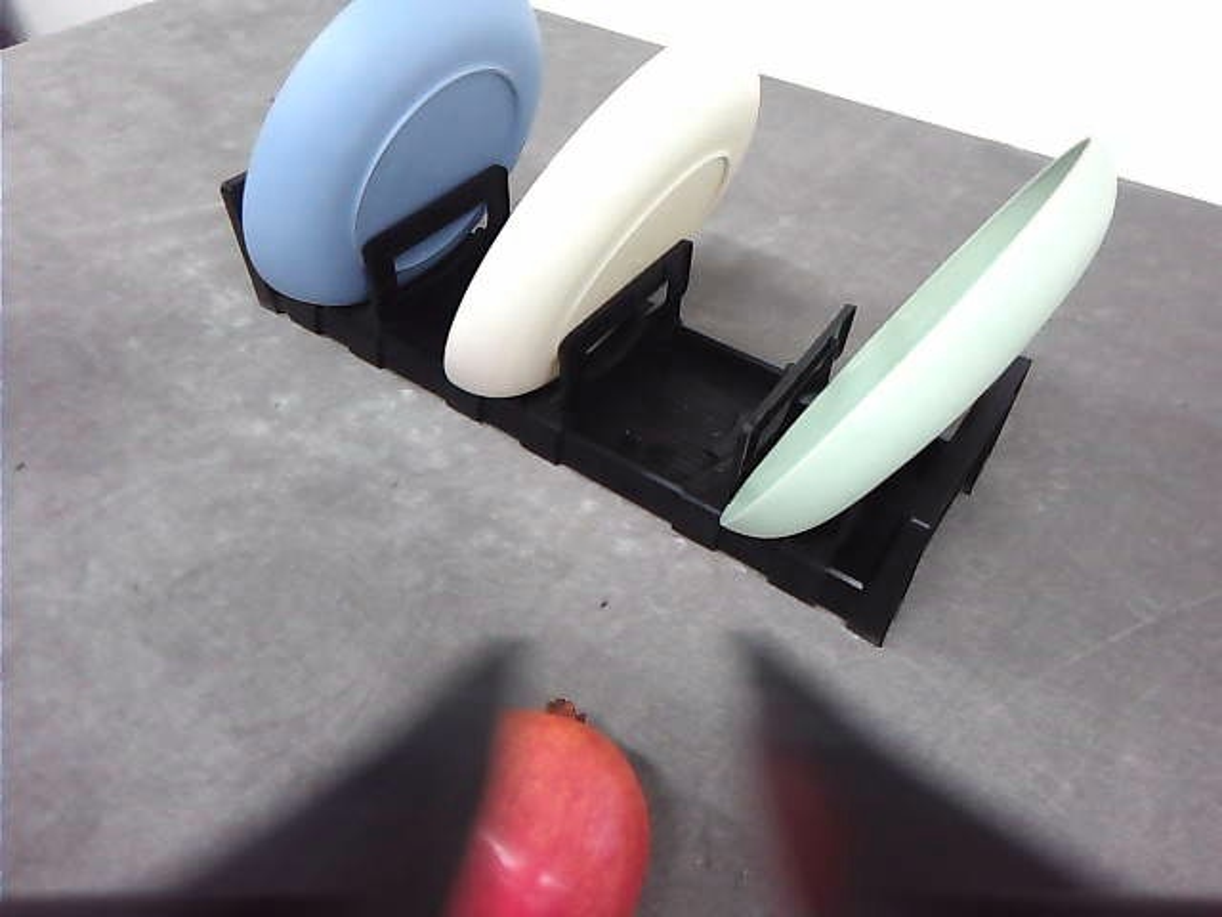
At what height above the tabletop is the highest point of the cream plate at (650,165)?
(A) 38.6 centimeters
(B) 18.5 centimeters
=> (B)
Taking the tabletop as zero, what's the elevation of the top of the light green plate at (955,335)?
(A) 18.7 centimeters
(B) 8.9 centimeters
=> (A)
